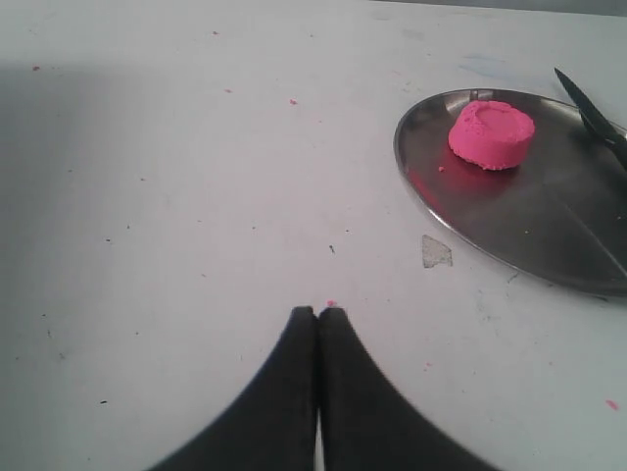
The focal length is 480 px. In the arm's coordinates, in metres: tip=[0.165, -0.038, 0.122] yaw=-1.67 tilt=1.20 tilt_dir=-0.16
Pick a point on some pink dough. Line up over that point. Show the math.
Pink dough: pixel (491, 134)
Going straight down, the gripper lands: below the image
Offset right in the image ≈ 0.161 m
Offset up in the image ≈ 0.271 m
Image right, in the arm's axes = (cos(yaw), sin(yaw)) = (cos(-1.67), sin(-1.67)) = (-0.099, -0.995)
Image up, in the arm's axes = (-sin(yaw), cos(yaw)) = (0.995, -0.099)
Move = offset right × image right + offset up × image up = 0.161 × (-0.099, -0.995) + 0.271 × (0.995, -0.099) = (0.254, -0.187) m
New position = tip + move = (0.165, -0.038) + (0.254, -0.187) = (0.419, -0.225) m
Length of the move = √(0.254² + (-0.187)²) = 0.315 m
Lined up before the move (within 0.02 m)? 0.315 ≥ 0.02, so no
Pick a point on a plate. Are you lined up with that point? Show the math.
Plate: pixel (550, 216)
Going straight down, the gripper lands: below the image
Offset right in the image ≈ 0.204 m
Offset up in the image ≈ 0.211 m
Image right, in the arm's axes = (cos(yaw), sin(yaw)) = (cos(-1.67), sin(-1.67)) = (-0.099, -0.995)
Image up, in the arm's axes = (-sin(yaw), cos(yaw)) = (0.995, -0.099)
Move = offset right × image right + offset up × image up = 0.204 × (-0.099, -0.995) + 0.211 × (0.995, -0.099) = (0.190, -0.224) m
New position = tip + move = (0.165, -0.038) + (0.190, -0.224) = (0.355, -0.262) m
Length of the move = √(0.190² + (-0.224)²) = 0.294 m
Lined up (within 0.02 m)? 0.294 ≥ 0.02, so no
